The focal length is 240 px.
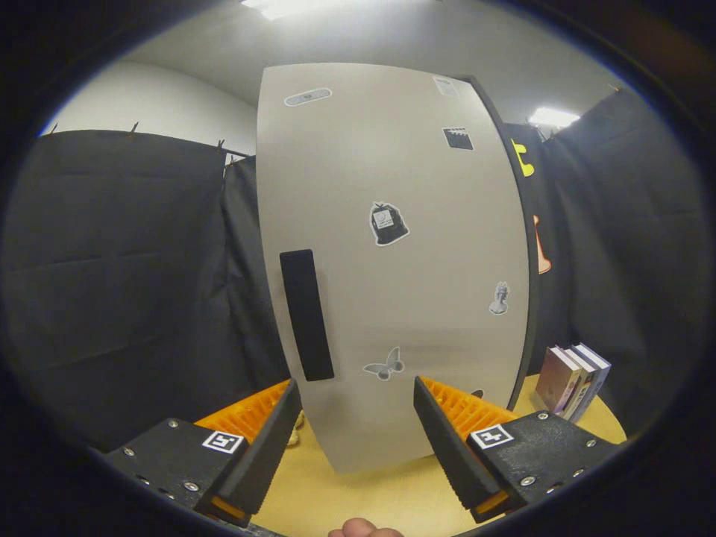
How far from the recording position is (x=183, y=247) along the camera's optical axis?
852mm

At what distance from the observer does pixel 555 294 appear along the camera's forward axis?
823 mm

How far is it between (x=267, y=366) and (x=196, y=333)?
374 mm

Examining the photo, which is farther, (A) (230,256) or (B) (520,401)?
(A) (230,256)

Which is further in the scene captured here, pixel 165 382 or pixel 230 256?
pixel 230 256

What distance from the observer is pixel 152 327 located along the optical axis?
0.663m

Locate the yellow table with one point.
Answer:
[352,495]

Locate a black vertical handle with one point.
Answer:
(306,315)

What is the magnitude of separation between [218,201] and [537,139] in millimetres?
1644

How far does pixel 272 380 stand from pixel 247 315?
380 mm

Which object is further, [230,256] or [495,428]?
[230,256]

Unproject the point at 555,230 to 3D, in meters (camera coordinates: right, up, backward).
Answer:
(0.878, 0.209, -0.817)

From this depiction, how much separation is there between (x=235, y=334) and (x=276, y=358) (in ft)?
0.747

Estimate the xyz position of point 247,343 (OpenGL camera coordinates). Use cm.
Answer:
(-51.1, -39.1, -99.5)

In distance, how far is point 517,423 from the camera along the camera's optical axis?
0.203ft

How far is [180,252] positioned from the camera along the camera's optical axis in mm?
833

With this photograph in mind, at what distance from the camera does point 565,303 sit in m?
0.807

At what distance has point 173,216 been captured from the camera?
2.678 ft

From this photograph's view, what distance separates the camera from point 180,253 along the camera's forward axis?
0.836 m
